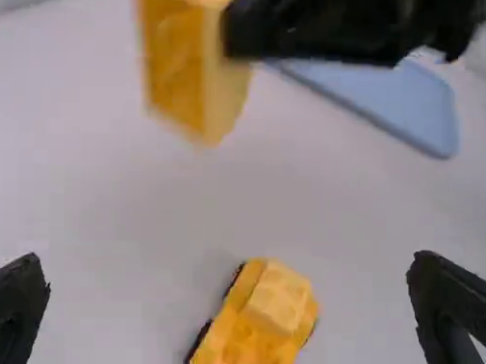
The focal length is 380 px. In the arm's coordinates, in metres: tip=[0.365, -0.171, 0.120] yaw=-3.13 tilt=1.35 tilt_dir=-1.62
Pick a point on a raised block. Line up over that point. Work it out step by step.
Raised block: at (281, 297)
Going straight down, the gripper lands: below the image
Offset right in the image ≈ 0.069 m
Offset up in the image ≈ 0.065 m
Image right, in the arm's axes = (cos(yaw), sin(yaw)) = (cos(-3.13), sin(-3.13)) = (-1.000, -0.012)
Image up, in the arm's axes = (-sin(yaw), cos(yaw)) = (0.012, -1.000)
Move = offset right × image right + offset up × image up = 0.069 × (-1.000, -0.012) + 0.065 × (0.012, -1.000) = (-0.068, -0.066) m
Goal = tip + move = (0.365, -0.171) + (-0.068, -0.066) = (0.297, -0.237) m
Length of the move = √((-0.068)² + (-0.066)²) = 0.095 m
Lined up before the move (within 0.02 m)? 0.095 ≥ 0.02, so no
